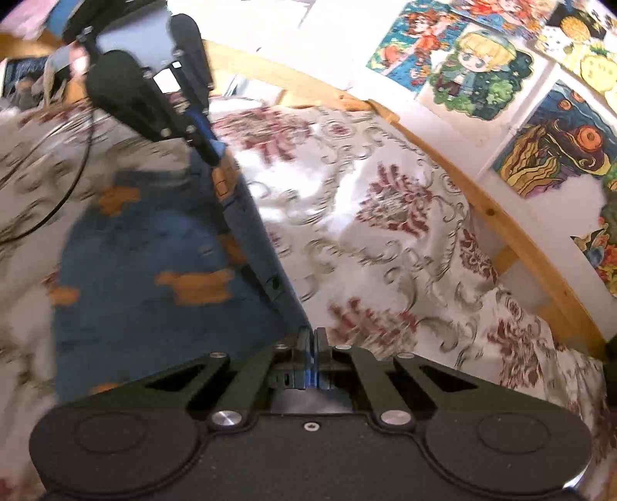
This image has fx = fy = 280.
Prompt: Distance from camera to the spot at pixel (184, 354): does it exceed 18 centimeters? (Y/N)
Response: Y

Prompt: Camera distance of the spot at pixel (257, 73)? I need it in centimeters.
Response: 48.1 centimeters

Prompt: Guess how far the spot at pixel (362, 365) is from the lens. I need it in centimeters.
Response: 8.5 centimeters

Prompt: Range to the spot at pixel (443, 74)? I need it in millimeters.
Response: 661 millimeters

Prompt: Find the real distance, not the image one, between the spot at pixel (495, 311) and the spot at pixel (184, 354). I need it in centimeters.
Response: 50.8 centimeters

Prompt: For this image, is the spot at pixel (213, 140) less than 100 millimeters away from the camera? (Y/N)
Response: N

